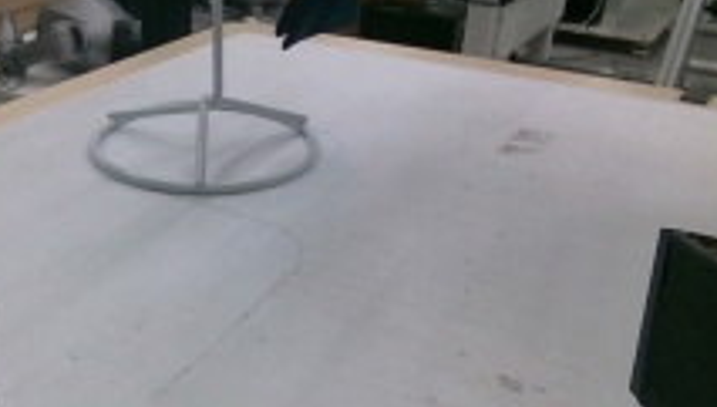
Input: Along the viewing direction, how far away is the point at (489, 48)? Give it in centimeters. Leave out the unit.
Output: 221.0
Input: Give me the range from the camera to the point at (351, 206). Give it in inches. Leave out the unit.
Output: 15.1
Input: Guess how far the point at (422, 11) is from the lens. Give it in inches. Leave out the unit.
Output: 88.2
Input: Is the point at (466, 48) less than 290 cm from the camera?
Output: Yes.
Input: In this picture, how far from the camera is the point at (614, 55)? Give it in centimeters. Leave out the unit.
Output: 321.8
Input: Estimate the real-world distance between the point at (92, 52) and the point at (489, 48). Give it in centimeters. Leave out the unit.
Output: 124.2
